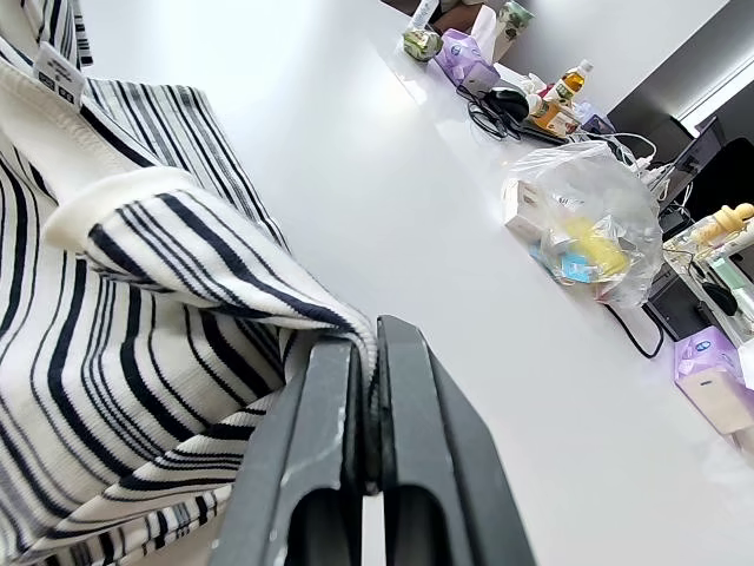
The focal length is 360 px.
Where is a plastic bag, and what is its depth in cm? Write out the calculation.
Position in the image: (601, 242)
Opposite edges: (567, 144), (623, 307)
Span in pixels = sqrt((623 - 567)^2 + (307 - 144)^2) = 172 px
Actual span: about 23.9 cm
Depth = focal length * actual span / span in pixels = 360 * 23.9 / 172 = 50.0 cm
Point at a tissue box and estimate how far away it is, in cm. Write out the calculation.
Position in the image: (708, 366)
Opposite edges: (693, 335), (732, 432)
Span in pixels = sqrt((732 - 693)^2 + (432 - 335)^2) = 105 px
Actual span: about 13.9 cm
Depth = focal length * actual span / span in pixels = 360 * 13.9 / 105 = 47.7 cm
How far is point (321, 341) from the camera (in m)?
0.07
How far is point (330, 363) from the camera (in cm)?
6.9
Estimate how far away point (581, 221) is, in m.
0.49
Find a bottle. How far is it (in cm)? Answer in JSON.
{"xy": [569, 85], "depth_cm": 81.9}
